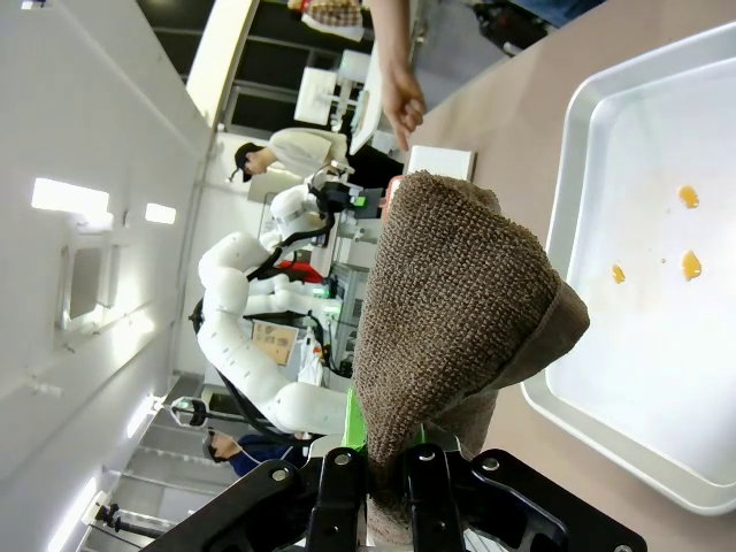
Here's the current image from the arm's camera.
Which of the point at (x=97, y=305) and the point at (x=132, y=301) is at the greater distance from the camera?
The point at (x=132, y=301)

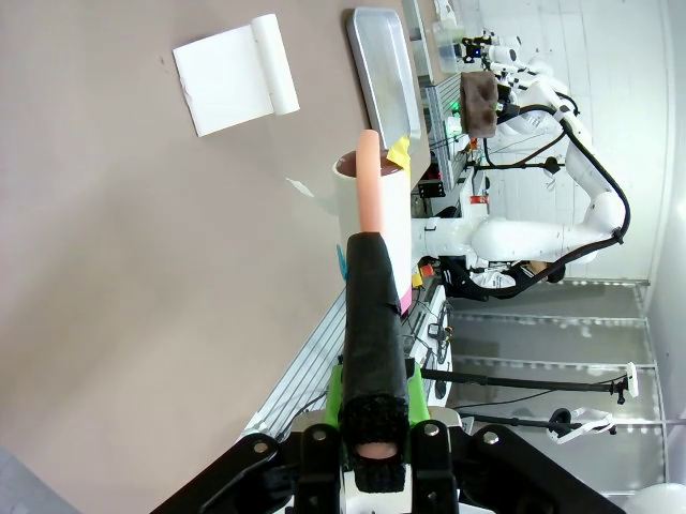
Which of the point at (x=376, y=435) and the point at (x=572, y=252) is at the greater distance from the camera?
The point at (x=572, y=252)

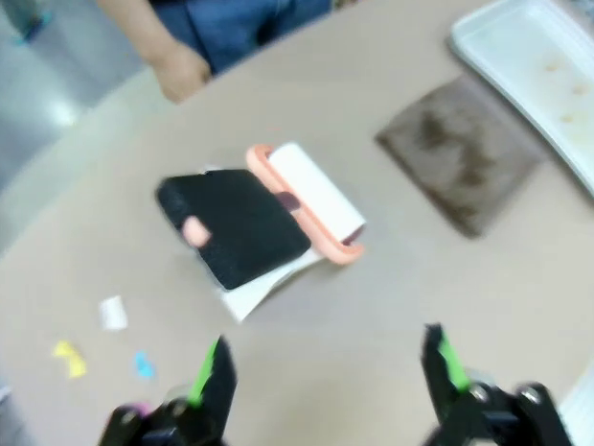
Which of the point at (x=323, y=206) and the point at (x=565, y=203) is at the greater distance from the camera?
The point at (x=565, y=203)

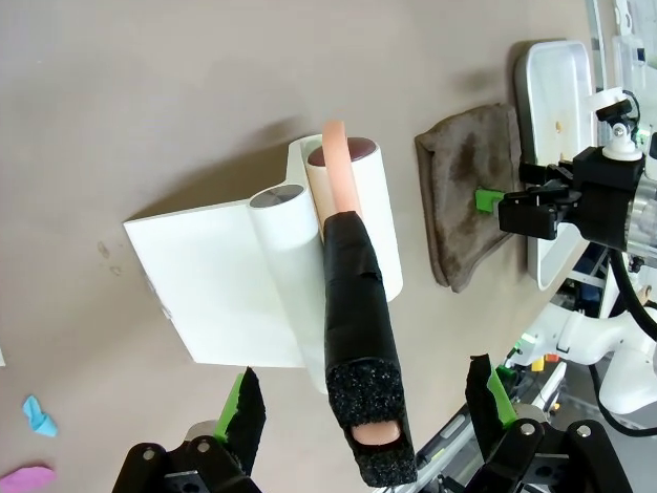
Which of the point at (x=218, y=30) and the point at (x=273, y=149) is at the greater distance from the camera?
The point at (x=273, y=149)

